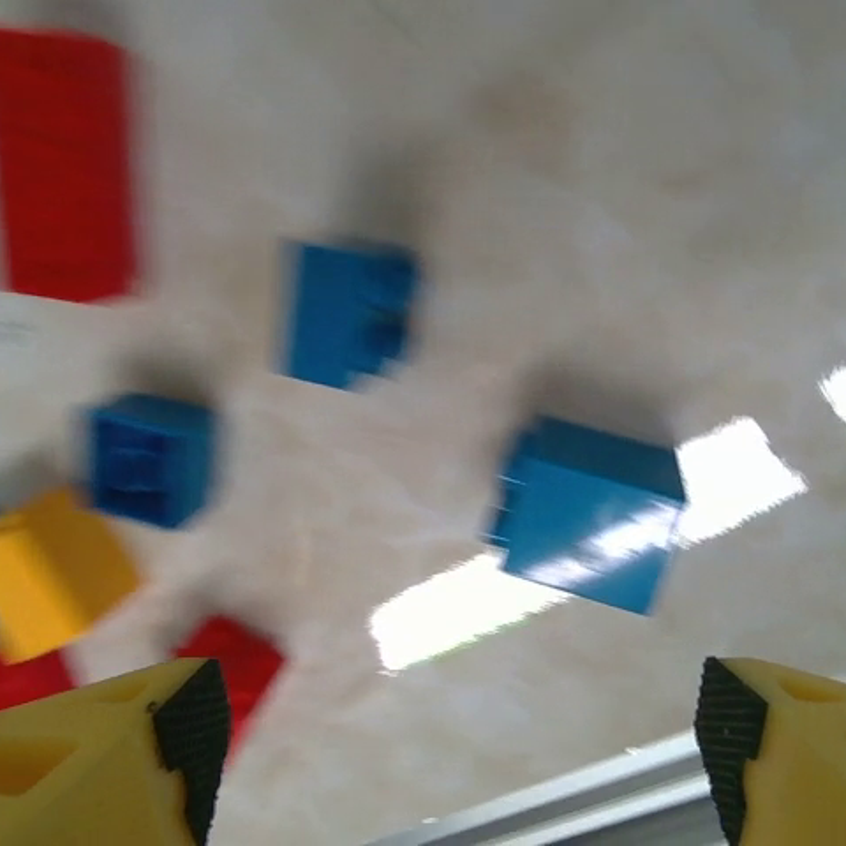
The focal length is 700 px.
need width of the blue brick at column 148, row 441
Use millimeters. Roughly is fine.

33 mm

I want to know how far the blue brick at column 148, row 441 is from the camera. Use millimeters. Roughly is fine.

191 mm

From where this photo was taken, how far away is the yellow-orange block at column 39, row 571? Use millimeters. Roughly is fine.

202 mm

